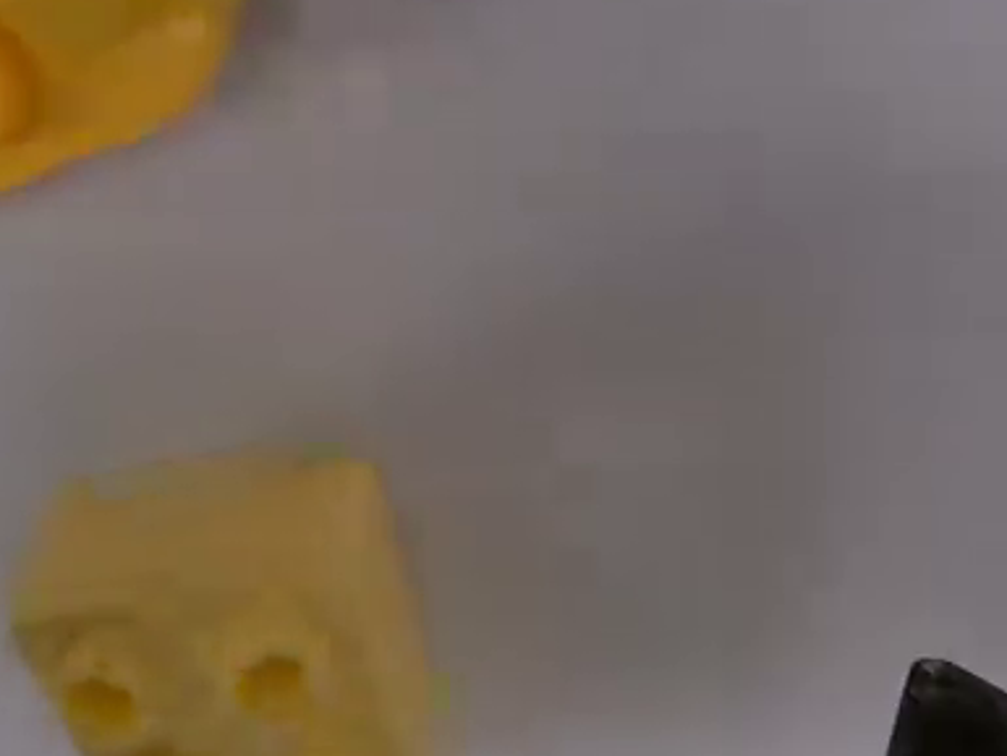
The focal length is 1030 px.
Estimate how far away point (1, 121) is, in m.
0.07
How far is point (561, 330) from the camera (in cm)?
9.6
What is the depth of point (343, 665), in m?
0.09
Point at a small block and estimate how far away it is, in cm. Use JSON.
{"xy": [236, 665], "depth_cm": 9.1}
